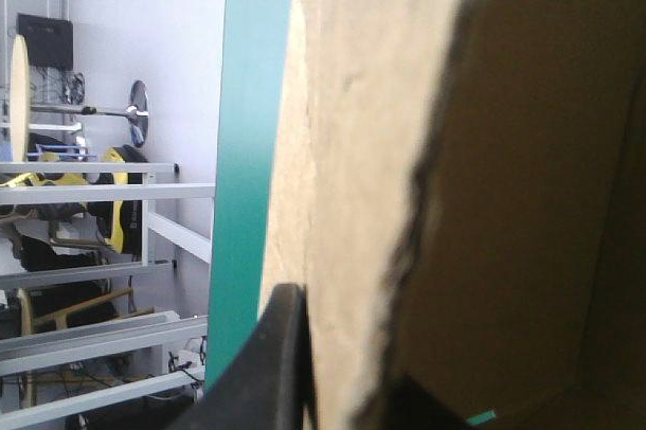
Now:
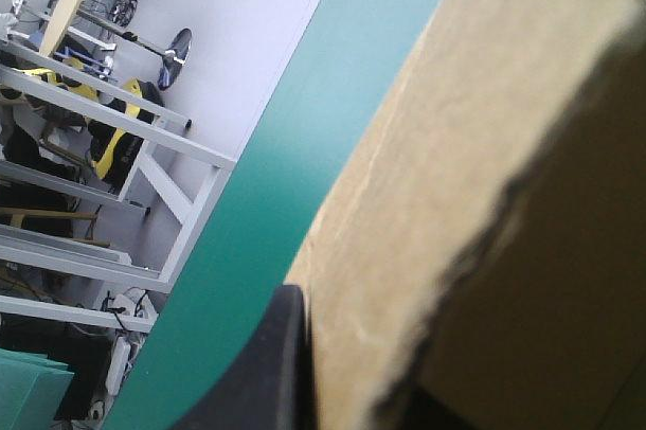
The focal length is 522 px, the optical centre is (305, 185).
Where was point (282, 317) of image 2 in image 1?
on the gripper
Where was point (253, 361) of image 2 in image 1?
on the gripper
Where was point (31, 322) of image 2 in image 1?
[111, 409]
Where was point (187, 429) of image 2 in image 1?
on the gripper
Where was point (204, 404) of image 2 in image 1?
on the gripper
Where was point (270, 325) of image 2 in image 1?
on the gripper
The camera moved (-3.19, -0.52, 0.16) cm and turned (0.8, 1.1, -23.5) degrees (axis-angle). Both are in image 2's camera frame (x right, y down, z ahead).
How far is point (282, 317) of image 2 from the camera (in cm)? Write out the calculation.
Match in image 1: it moves with the camera, so can't triangulate
Depth ≈ 9.9 cm
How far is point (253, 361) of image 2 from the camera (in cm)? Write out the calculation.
Match in image 1: it moves with the camera, so can't triangulate
Depth ≈ 8.4 cm
